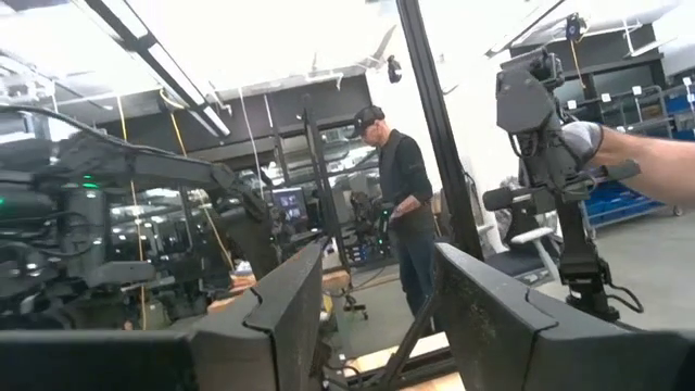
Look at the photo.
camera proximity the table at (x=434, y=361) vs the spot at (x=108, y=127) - the table at (x=434, y=361)
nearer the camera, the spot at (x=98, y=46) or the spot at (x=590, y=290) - the spot at (x=590, y=290)
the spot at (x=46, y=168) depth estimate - 39.8 centimetres
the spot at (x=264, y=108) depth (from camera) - 481.5 centimetres
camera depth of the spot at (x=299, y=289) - 7.4 centimetres
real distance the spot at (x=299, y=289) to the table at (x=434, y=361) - 73.4 centimetres
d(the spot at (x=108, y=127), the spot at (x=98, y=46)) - 156.9 centimetres
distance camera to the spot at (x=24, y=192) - 38.4 centimetres
